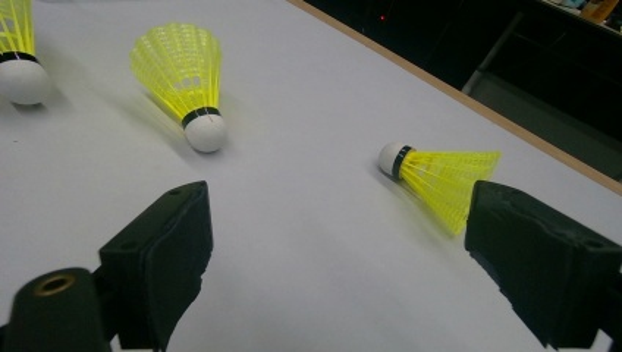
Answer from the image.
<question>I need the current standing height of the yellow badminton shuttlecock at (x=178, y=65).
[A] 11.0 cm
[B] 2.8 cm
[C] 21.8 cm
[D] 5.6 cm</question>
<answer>[D]</answer>
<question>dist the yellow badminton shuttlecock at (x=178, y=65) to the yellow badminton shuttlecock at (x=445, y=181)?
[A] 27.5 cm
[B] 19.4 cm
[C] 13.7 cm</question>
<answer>[B]</answer>
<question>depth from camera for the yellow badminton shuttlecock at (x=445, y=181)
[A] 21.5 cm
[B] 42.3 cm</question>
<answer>[A]</answer>
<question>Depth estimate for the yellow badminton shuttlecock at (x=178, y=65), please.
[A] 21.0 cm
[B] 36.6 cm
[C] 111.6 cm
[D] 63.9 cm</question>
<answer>[A]</answer>
